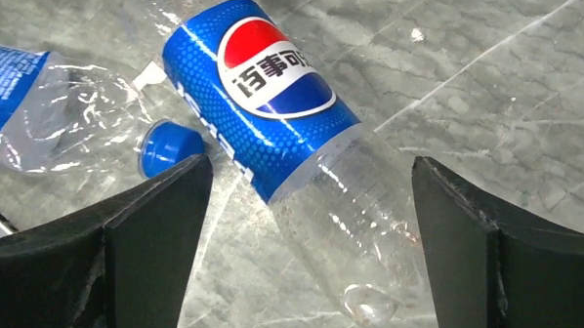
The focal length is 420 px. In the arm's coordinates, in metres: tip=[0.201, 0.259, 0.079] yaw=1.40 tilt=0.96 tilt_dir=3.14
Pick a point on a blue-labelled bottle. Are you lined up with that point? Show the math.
Blue-labelled bottle: at (327, 175)
Spot straight below the gripper: (318, 164)
Gap right in the picture ≈ 0.003 m
Gap up in the picture ≈ -0.004 m
Picture right, in the arm's axes = (cos(yaw), sin(yaw)) = (cos(1.40), sin(1.40)) = (0.170, 0.985)
Picture up, in the arm's axes = (-sin(yaw), cos(yaw)) = (-0.985, 0.170)
Move = gap right × picture right + gap up × picture up = 0.003 × (0.170, 0.985) + (-0.004) × (-0.985, 0.170) = (0.004, 0.002) m
New position = tip + move = (0.201, 0.259) + (0.004, 0.002) = (0.205, 0.261) m
Distance to move = √(0.004² + 0.002²) = 0.004 m
Lined up (within 0.02 m)? 0.004 < 0.02, so yes
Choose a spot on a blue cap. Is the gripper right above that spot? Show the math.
Blue cap: at (172, 143)
Spot straight below the gripper: (318, 164)
Gap right in the picture ≈ -0.081 m
Gap up in the picture ≈ 0.007 m
Picture right, in the arm's axes = (cos(yaw), sin(yaw)) = (cos(1.40), sin(1.40)) = (0.170, 0.985)
Picture up, in the arm's axes = (-sin(yaw), cos(yaw)) = (-0.985, 0.170)
Move = gap right × picture right + gap up × picture up = -0.081 × (0.170, 0.985) + 0.007 × (-0.985, 0.170) = (-0.021, -0.079) m
New position = tip + move = (0.201, 0.259) + (-0.021, -0.079) = (0.180, 0.180) m
Distance to move = √((-0.021)² + (-0.079)²) = 0.082 m
Lined up (within 0.02 m)? 0.082 ≥ 0.02, so no
